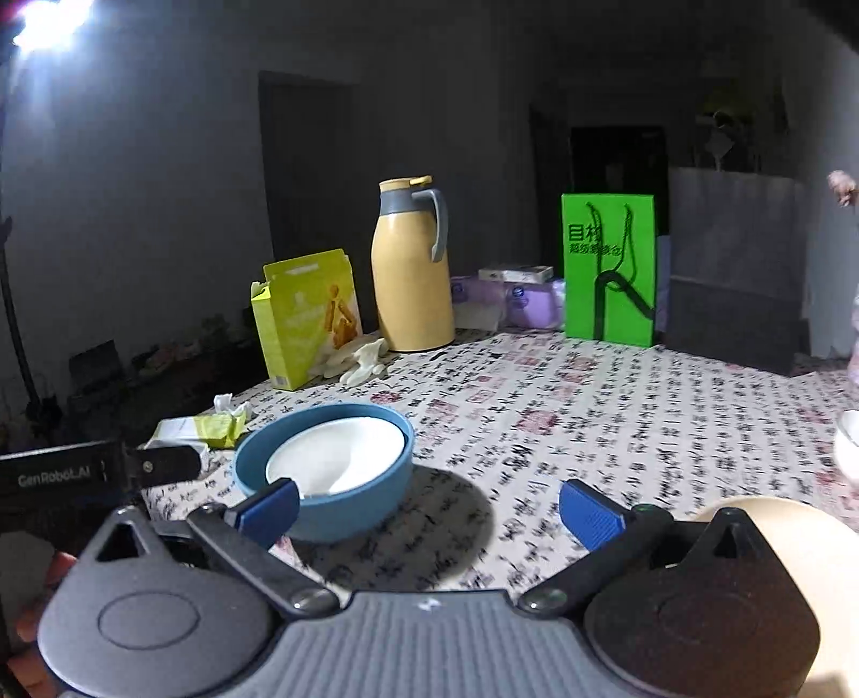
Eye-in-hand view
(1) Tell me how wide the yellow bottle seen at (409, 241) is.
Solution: 137 millimeters
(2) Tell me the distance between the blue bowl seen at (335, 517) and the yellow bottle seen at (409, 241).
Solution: 526 millimeters
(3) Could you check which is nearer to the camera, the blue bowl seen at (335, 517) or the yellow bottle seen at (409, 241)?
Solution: the blue bowl
